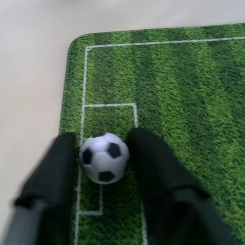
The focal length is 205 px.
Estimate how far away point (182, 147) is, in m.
0.10
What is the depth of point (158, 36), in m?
0.13
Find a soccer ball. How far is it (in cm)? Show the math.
Position in the image: (105, 157)
Opposite edges: (99, 134), (110, 183)
Apparent size = sqrt((110 - 99)^2 + (183 - 134)^2) = 50 px
Physical size ≈ 2.0 cm
Depth = focal length * physical size / apparent size = 205 * 2.0 / 50 = 8.2 cm
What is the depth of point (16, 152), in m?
0.11
